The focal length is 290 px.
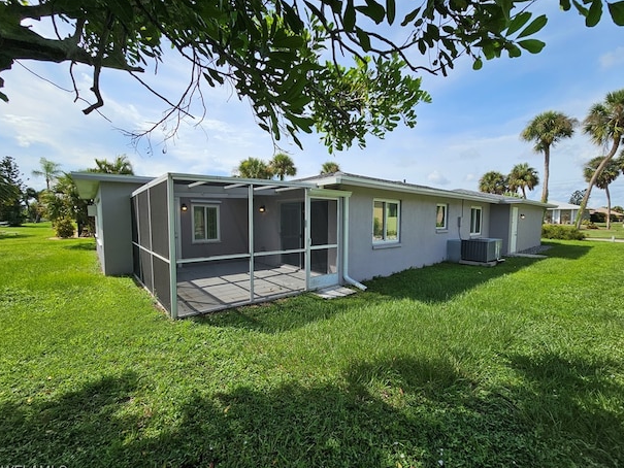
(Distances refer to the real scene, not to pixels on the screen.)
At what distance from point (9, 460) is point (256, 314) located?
3427mm

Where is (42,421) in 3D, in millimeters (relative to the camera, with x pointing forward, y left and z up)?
(2600, 2399, -1670)

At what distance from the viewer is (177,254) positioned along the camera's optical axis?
1024 centimetres

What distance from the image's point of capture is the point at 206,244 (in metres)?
11.2

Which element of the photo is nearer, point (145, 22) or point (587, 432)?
point (145, 22)

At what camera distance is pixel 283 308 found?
18.7 feet

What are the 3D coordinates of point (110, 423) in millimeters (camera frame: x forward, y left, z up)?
(2554, 1770, -1668)

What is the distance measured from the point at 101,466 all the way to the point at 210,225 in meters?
9.71

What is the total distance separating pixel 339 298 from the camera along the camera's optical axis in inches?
253

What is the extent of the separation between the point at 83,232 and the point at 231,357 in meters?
24.8

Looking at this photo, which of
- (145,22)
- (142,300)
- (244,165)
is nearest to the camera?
(145,22)

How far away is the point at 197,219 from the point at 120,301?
17.3ft

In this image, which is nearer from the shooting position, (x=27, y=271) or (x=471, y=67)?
(x=471, y=67)

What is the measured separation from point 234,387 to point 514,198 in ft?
50.6

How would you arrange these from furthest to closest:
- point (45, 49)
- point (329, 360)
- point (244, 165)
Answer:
1. point (244, 165)
2. point (329, 360)
3. point (45, 49)

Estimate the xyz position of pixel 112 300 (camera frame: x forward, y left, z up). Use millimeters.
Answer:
(6183, 4216, -1413)

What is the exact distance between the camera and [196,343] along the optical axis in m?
4.13

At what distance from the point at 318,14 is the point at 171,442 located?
3235 mm

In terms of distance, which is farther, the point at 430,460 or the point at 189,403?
the point at 189,403

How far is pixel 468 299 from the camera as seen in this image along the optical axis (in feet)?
20.1

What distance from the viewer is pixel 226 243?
11.5m

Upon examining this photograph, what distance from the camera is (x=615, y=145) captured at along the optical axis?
19520 mm

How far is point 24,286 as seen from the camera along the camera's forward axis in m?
7.42
